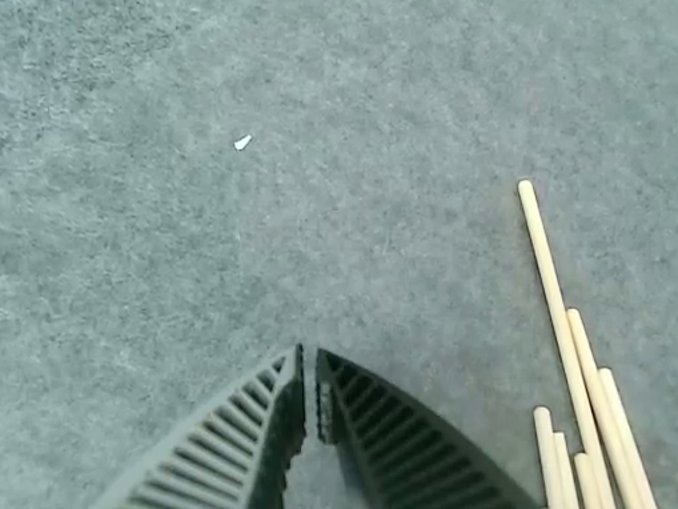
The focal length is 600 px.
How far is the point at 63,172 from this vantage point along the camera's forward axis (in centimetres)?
19.8

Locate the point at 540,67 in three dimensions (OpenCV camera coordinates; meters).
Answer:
(0.088, -0.082, 0.264)

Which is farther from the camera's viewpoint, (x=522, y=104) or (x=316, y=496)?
(x=522, y=104)

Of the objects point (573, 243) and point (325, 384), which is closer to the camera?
point (325, 384)

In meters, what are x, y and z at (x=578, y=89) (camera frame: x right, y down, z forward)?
(0.106, -0.073, 0.266)

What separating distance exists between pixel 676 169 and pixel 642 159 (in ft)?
0.059

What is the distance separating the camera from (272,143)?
0.220 meters

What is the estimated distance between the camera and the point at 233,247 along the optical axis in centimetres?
20.6

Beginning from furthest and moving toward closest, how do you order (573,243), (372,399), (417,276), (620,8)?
(620,8) > (573,243) > (417,276) > (372,399)

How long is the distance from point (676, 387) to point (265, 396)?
197 millimetres

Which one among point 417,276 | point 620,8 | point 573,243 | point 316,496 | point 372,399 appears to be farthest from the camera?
point 620,8

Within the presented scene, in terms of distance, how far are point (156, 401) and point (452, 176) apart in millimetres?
136

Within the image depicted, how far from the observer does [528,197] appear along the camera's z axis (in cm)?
24.2

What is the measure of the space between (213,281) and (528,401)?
0.122m

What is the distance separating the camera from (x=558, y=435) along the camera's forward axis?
216 mm

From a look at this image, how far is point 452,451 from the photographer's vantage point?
9.5 centimetres

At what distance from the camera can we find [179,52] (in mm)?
220

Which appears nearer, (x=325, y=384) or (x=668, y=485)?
(x=325, y=384)

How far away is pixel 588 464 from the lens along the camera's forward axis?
0.216m

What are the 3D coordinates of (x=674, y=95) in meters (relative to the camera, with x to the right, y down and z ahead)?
(0.158, -0.075, 0.282)

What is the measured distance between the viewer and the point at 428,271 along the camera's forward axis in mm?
223

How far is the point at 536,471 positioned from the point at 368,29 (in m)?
0.181

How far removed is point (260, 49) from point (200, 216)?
70mm
